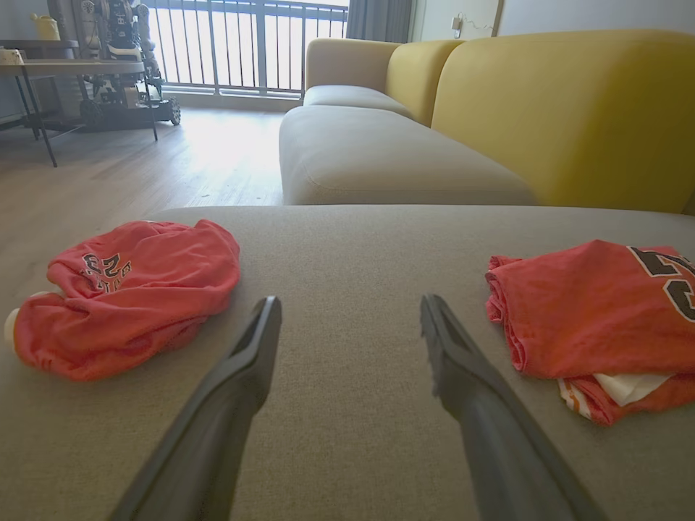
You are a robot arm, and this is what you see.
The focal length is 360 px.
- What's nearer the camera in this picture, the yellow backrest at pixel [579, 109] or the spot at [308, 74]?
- the yellow backrest at pixel [579, 109]
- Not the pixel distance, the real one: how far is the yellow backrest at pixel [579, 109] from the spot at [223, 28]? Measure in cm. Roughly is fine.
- 381 centimetres
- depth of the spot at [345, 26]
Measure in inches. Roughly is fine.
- 135 inches
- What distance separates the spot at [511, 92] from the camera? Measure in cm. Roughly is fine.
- 104 centimetres
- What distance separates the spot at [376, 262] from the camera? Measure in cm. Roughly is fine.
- 37 centimetres
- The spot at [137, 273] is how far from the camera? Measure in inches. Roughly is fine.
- 11 inches
